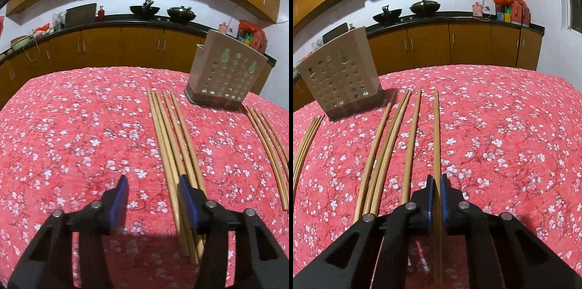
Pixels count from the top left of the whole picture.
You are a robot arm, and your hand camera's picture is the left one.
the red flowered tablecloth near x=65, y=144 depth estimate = 16 centimeters
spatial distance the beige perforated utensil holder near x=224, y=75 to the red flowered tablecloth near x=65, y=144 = 27 centimeters
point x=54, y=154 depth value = 15 centimeters
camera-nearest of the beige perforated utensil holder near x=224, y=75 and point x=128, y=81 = The beige perforated utensil holder near x=224, y=75
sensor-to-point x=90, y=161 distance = 15 centimeters
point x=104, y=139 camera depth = 17 centimeters
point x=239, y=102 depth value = 23 centimeters
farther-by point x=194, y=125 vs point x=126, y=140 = 3 centimeters
